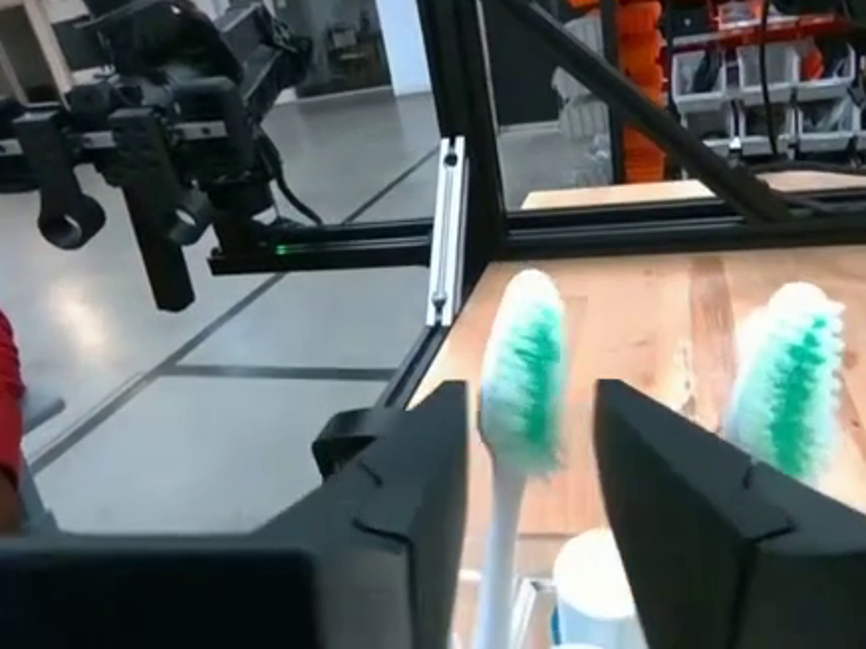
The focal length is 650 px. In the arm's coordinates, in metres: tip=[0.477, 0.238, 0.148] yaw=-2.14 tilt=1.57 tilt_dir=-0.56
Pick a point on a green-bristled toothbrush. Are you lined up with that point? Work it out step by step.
Green-bristled toothbrush: at (523, 395)
Going straight down, the gripper lands: below the image
Offset right in the image ≈ 0.000 m
Offset up in the image ≈ 0.008 m
Image right, in the arm's axes = (cos(yaw), sin(yaw)) = (cos(-2.14), sin(-2.14)) = (-0.539, -0.842)
Image up, in the arm's axes = (-sin(yaw), cos(yaw)) = (0.842, -0.539)
Move = offset right · image right + offset up · image up = 0.000 · (-0.539, -0.842) + 0.008 · (0.842, -0.539) = (0.007, -0.004) m
Target = tip + move = (0.477, 0.238) + (0.007, -0.004) = (0.484, 0.234) m
Length of the move = √(0.007² + (-0.004)²) = 0.008 m
Lined up (within 0.02 m)? 0.008 < 0.02, so yes
